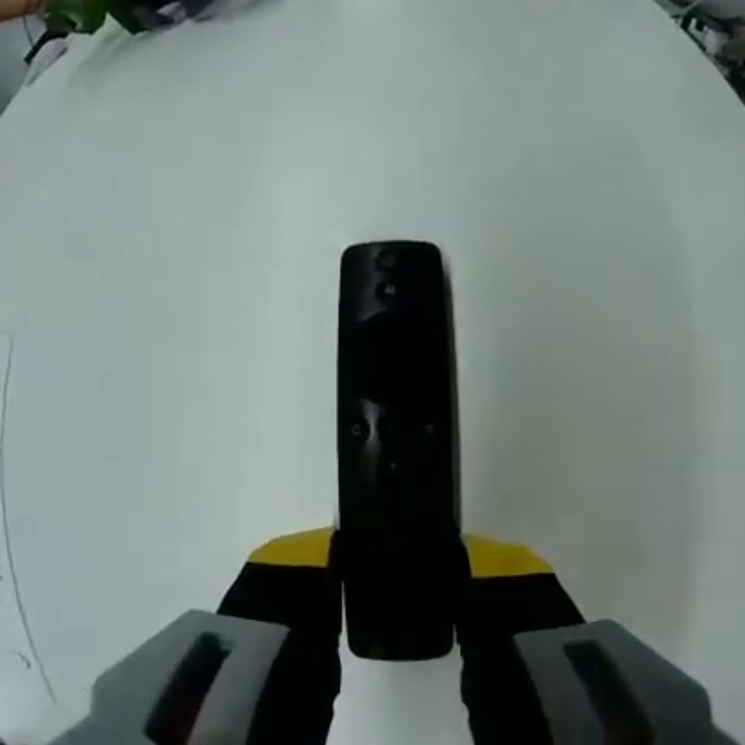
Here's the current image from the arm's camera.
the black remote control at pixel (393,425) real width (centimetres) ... 3.9
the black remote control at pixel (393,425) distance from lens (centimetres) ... 11.5
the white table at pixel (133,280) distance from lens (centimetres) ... 15.5
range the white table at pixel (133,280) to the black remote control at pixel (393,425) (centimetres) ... 15.2
